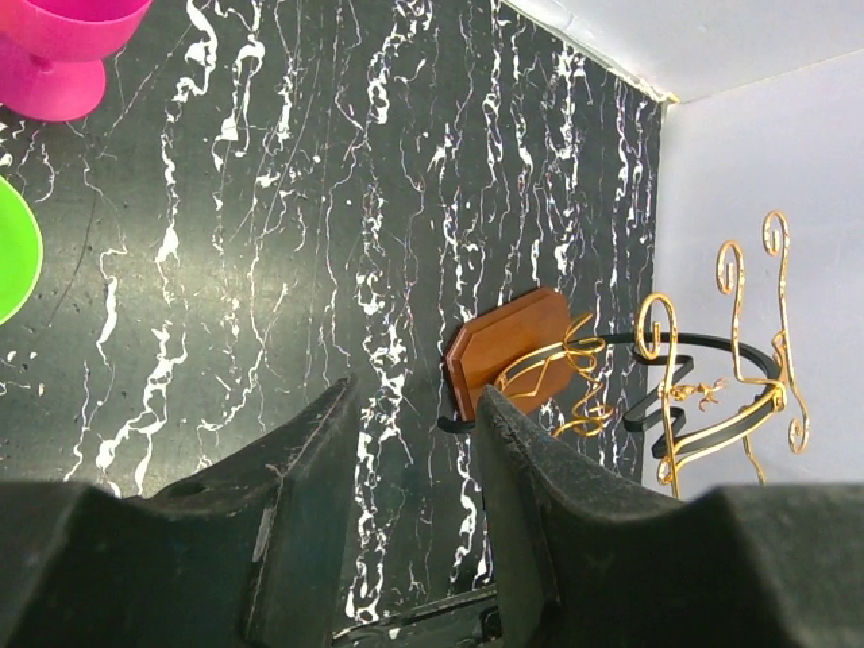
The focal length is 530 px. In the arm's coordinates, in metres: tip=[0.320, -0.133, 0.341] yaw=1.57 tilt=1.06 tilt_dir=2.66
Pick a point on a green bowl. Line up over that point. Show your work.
Green bowl: at (24, 257)
Going straight down, the gripper lands at: (149, 354)
Gap right in the image ≈ -0.083 m
Gap up in the image ≈ 0.049 m
Image right, in the arm's axes = (cos(yaw), sin(yaw)) = (cos(1.57), sin(1.57)) = (0.001, 1.000)
Image up, in the arm's axes = (-sin(yaw), cos(yaw)) = (-1.000, 0.001)
Move = gap right × image right + gap up × image up = -0.083 × (0.001, 1.000) + 0.049 × (-1.000, 0.001) = (-0.049, -0.083) m
Goal = tip + move = (0.320, -0.133) + (-0.049, -0.083) = (0.271, -0.216) m
Distance to move = √((-0.049)² + (-0.083)²) = 0.096 m
Lined up to begin with (within 0.02 m)? 0.096 ≥ 0.02, so no
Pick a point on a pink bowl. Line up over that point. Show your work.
Pink bowl: at (58, 30)
Going straight down, the gripper lands at: (149, 354)
Gap right in the image ≈ -0.072 m
Gap up in the image ≈ 0.155 m
Image right, in the arm's axes = (cos(yaw), sin(yaw)) = (cos(1.57), sin(1.57)) = (0.001, 1.000)
Image up, in the arm's axes = (-sin(yaw), cos(yaw)) = (-1.000, 0.001)
Move = gap right × image right + gap up × image up = -0.072 × (0.001, 1.000) + 0.155 × (-1.000, 0.001) = (-0.155, -0.072) m
Goal = tip + move = (0.320, -0.133) + (-0.155, -0.072) = (0.165, -0.205) m
Distance to move = √((-0.155)² + (-0.072)²) = 0.171 m
Lined up to begin with (within 0.02 m)? 0.171 ≥ 0.02, so no
